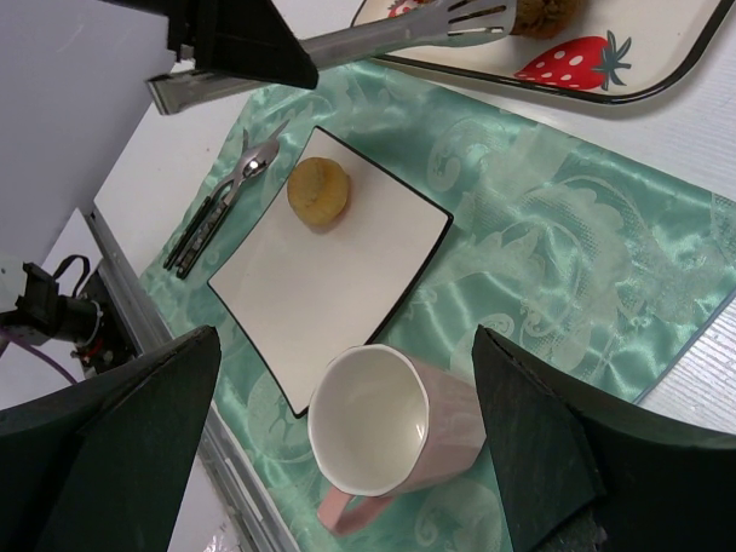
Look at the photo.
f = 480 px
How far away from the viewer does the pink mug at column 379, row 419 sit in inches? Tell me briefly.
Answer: It's 12.0 inches away.
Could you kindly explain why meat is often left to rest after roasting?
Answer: Resting lets the juices settle and redistribute, so less liquid runs out when the meat is carved.
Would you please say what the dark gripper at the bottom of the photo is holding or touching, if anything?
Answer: Its two jaws are open on either side of a pink mug, though I can't tell for certain whether either one is touching it.
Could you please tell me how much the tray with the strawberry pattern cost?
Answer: I'm sorry, but the photo doesn't show what the tray cost, so I can't tell.
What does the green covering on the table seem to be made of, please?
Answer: It seems to be made of a shiny, satin-like fabric with a woven pattern.
